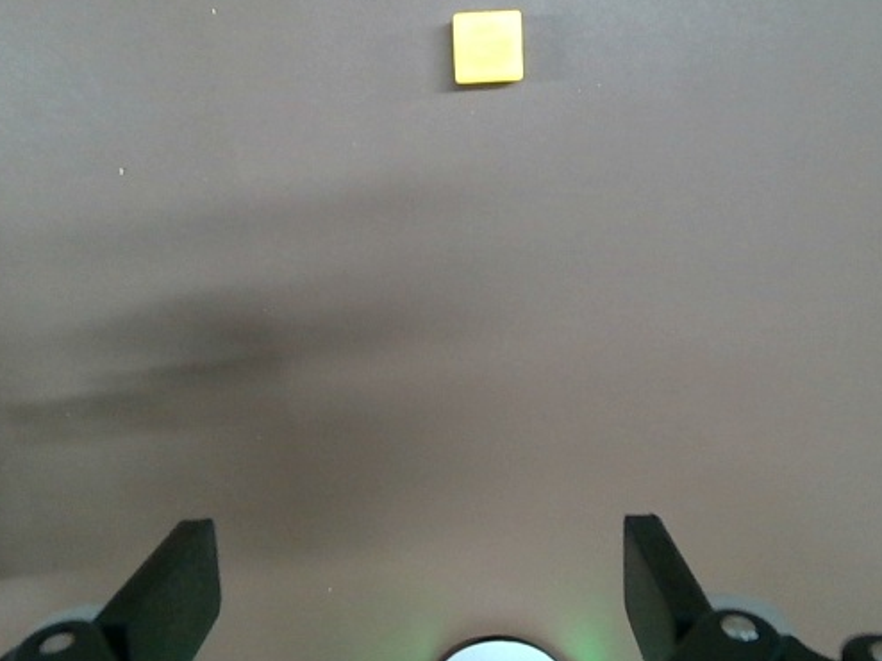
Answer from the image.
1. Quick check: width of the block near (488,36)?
A grasp on the block near (488,36) requires a jaw opening of about 5.0 centimetres.
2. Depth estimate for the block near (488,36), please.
Relative to the camera, the block near (488,36) sits at a depth of 51.2 centimetres.
